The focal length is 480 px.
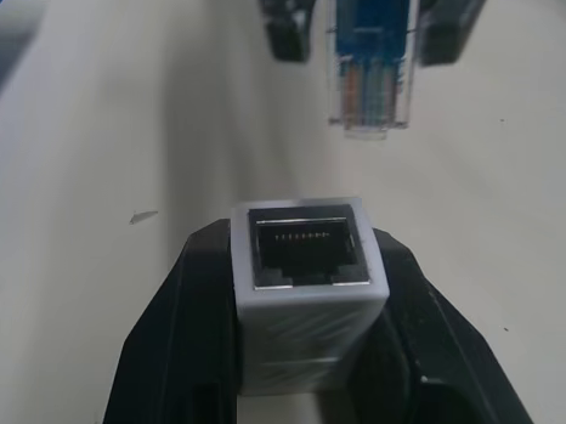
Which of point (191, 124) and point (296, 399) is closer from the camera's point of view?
point (296, 399)

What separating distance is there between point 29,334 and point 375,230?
70 millimetres

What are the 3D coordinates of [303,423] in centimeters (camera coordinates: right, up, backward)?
(0.3, -3.6, -8.4)

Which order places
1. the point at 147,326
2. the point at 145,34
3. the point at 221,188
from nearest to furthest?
the point at 147,326
the point at 221,188
the point at 145,34

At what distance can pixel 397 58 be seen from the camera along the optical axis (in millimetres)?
68

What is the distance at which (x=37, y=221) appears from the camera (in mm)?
109

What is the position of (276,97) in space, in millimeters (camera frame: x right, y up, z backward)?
(-2, 34, -143)

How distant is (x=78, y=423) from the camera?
0.08 metres

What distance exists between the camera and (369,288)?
0.07 m

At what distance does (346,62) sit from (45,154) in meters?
0.09

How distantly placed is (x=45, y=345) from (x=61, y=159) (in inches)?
2.08

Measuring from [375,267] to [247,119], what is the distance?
0.261ft

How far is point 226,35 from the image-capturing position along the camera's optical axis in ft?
0.54

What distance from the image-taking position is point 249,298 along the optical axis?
0.07 m

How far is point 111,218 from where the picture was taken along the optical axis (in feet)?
0.37

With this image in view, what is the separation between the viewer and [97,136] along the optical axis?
129 millimetres

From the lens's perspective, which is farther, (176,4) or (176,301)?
(176,4)

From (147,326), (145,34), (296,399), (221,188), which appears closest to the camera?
(147,326)

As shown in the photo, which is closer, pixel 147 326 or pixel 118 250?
pixel 147 326

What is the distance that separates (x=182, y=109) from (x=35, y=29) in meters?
0.07

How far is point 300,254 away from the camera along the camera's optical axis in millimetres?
72

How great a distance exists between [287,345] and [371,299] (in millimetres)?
15

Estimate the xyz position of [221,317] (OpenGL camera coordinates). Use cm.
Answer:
(-0.8, -1.4, -6.4)
